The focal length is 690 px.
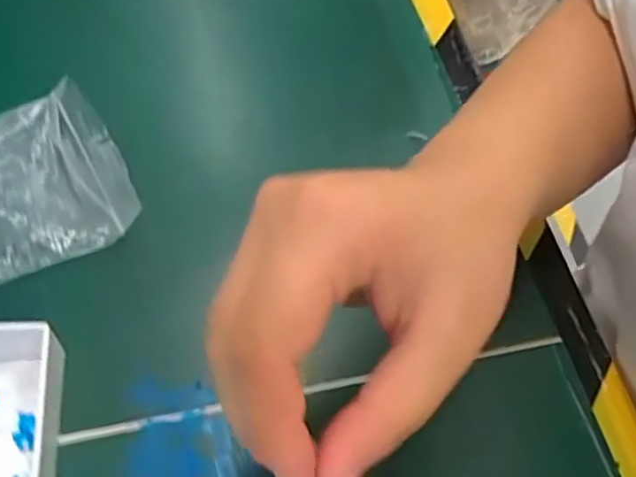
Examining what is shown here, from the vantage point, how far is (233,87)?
51.4cm

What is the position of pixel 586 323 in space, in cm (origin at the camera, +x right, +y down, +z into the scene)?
(12.2, 3.9, 30.8)

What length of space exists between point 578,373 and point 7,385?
0.24 m

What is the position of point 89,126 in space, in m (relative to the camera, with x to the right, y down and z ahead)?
(-0.113, -0.055, 0.356)

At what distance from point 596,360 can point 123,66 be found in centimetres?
35.6

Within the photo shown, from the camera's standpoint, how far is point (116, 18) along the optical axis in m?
0.46

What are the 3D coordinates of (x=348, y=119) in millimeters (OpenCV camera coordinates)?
(25, -92, 553)

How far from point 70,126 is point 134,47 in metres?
0.14

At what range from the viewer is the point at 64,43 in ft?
1.52

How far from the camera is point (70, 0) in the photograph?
0.45 metres

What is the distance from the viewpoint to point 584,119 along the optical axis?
27.7cm

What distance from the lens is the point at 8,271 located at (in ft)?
1.01

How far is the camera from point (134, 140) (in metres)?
0.52

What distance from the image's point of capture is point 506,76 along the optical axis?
30.6 centimetres

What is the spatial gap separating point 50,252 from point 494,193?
19.9 centimetres

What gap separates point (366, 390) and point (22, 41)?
37.4 cm

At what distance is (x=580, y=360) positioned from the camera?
0.983 feet
